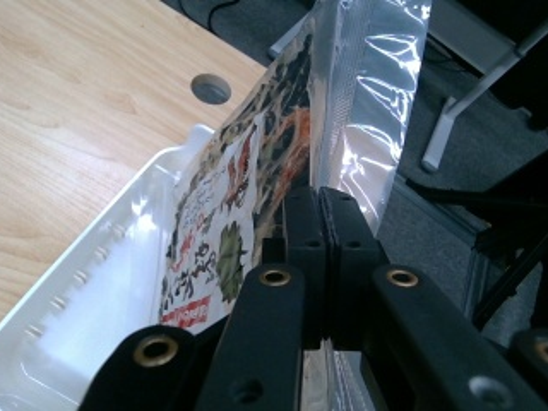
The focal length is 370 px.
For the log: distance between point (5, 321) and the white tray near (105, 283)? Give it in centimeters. 8.1 centimeters
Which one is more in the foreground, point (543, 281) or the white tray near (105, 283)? the white tray near (105, 283)
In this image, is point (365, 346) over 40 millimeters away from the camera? yes
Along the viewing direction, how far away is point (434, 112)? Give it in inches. 62.8 inches
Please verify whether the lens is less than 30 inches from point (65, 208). yes
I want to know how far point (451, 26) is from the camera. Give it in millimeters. 1395 millimeters
